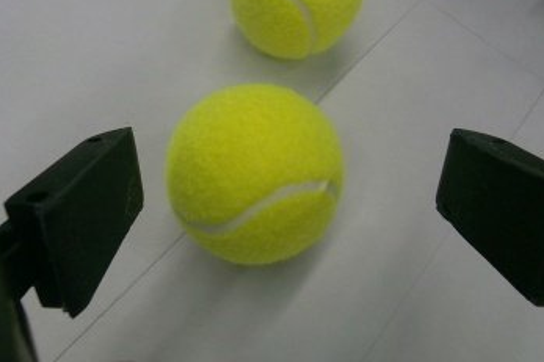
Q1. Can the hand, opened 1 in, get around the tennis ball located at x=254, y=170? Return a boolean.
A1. False

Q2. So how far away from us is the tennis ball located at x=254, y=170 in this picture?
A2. 3.9 in

